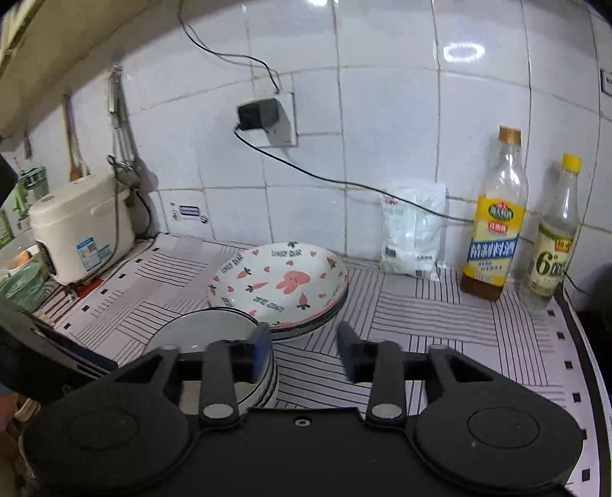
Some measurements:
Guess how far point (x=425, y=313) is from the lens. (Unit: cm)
Depth: 37.4 cm.

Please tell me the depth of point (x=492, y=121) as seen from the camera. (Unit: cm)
I'd estimate 31.0 cm.

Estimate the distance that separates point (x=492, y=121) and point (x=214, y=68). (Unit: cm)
Somewhere around 47.4 cm.

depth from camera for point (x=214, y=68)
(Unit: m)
Depth: 0.408 m.

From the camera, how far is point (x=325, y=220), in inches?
Maybe 20.0 in.

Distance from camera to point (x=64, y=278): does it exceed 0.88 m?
no

